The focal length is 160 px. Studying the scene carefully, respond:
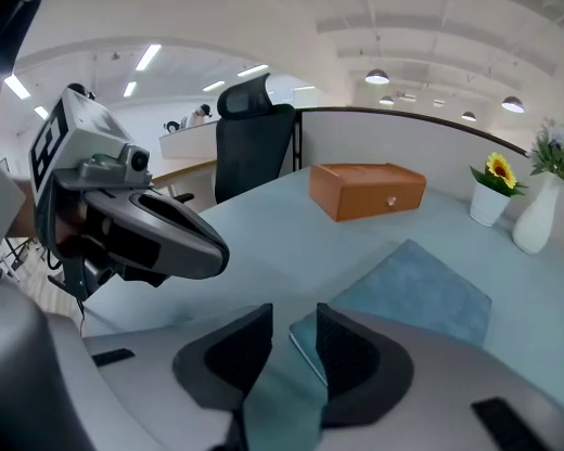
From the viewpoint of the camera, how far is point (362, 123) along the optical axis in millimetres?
493

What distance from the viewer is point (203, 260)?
98mm

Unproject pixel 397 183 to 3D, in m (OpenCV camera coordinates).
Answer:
(0.223, -0.082, 0.267)

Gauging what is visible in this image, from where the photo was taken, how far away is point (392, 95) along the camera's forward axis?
354.7 cm

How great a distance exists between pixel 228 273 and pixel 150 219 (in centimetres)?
12.5

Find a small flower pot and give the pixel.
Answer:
(489, 203)

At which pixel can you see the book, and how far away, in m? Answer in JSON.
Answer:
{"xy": [417, 291], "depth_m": 0.137}

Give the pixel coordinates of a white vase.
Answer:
(536, 215)

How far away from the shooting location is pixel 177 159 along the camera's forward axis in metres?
1.254

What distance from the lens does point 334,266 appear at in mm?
195

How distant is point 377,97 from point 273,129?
5694 millimetres

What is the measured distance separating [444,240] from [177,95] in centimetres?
576.5

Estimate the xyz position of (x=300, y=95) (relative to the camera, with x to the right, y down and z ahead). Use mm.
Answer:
(477, -3737, 3951)

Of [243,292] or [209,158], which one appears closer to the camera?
[243,292]

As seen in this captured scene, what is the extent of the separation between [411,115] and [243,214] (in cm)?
62.7

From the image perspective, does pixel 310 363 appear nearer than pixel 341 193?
Yes

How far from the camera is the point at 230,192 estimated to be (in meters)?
0.811

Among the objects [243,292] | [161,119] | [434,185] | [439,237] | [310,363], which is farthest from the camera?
[161,119]

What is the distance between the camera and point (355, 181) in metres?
0.258

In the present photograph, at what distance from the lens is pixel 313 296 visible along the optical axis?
161mm
